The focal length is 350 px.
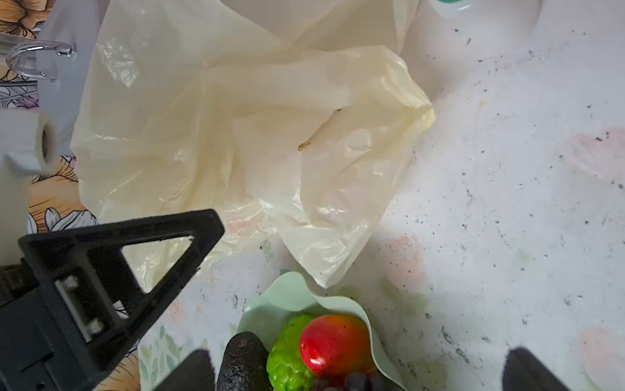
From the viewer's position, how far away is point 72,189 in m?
0.797

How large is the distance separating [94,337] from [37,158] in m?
0.101

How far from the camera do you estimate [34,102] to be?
77.6 centimetres

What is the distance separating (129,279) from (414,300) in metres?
0.225

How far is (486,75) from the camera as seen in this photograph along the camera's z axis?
10.10 inches

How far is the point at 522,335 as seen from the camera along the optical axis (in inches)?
10.06

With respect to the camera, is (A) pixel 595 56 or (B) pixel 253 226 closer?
(A) pixel 595 56

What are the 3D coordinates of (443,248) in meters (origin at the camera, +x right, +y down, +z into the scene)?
(0.114, 0.043, 0.294)

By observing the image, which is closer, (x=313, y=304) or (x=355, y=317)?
(x=355, y=317)

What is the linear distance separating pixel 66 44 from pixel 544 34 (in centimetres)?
47.5

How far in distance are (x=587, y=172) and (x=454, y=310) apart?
0.145m

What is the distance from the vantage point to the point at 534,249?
9.61 inches

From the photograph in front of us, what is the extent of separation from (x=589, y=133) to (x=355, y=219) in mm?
170

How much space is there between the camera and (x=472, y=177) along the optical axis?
271 mm

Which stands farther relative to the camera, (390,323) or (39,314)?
(390,323)

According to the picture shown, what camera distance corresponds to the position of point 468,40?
264 mm

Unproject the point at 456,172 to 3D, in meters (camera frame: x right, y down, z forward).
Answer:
(0.121, -0.018, 0.280)

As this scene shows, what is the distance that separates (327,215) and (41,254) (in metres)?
0.155

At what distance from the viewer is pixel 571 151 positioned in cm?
22.1

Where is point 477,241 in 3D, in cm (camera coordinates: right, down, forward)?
(13.4, 3.5, 27.3)

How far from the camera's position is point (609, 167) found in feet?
0.679

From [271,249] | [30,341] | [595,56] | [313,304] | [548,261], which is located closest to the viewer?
[30,341]

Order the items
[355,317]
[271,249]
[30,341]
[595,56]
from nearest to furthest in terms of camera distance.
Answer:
[30,341], [595,56], [355,317], [271,249]
